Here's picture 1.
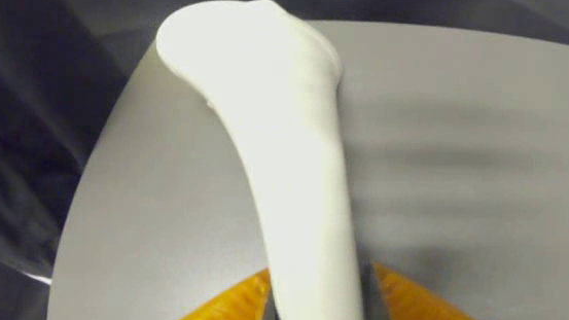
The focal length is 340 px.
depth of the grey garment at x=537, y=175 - 18.4 cm
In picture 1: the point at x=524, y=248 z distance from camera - 16.2 cm
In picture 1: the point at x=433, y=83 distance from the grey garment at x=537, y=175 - 11.3 cm
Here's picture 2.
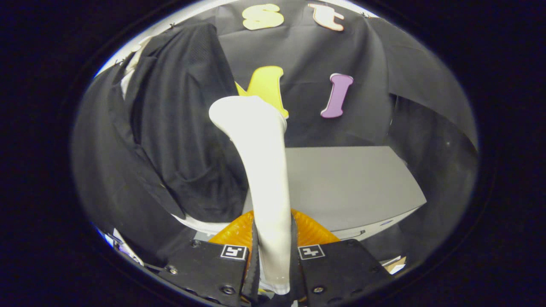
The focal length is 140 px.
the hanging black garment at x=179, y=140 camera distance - 22.4 cm
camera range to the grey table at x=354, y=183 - 34.2 cm
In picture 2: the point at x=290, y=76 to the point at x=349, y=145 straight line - 59.9 cm
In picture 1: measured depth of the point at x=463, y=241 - 17.3 cm
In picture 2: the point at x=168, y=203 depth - 35.2 cm
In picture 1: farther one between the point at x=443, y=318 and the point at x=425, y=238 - the point at x=425, y=238
